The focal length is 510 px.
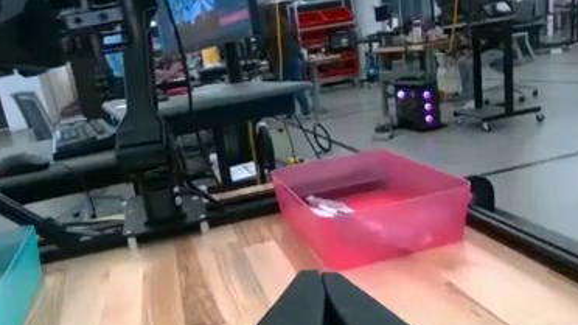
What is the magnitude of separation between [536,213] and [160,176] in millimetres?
2472

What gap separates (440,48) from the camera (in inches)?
182.20

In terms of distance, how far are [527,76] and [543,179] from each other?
2.955m

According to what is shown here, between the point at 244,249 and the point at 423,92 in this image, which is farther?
the point at 423,92

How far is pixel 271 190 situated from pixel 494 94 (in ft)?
15.279

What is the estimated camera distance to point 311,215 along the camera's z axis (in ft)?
1.858

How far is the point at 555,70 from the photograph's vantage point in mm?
5715

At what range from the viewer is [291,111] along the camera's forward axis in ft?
4.130

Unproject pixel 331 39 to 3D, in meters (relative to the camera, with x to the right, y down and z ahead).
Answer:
(0.422, -1.213, 5.169)

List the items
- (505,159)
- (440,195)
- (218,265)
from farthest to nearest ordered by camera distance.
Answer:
(505,159) > (218,265) > (440,195)

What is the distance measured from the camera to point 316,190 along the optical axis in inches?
30.57

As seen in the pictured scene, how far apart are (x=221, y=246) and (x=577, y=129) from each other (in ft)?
13.875

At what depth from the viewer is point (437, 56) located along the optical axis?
4.872 m

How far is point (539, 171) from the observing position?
330.2cm

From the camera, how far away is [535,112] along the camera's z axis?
4.712 m

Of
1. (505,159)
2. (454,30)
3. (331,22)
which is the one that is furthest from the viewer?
(331,22)

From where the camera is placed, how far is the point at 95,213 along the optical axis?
0.869m

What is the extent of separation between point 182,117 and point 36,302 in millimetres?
668

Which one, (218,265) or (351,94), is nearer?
(218,265)

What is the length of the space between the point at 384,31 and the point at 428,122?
1053mm

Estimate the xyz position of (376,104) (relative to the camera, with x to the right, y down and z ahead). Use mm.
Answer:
(914, -590, 5378)

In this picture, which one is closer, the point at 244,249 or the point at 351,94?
the point at 244,249

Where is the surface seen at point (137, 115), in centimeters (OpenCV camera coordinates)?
(-21.3, -6.4, 70.9)
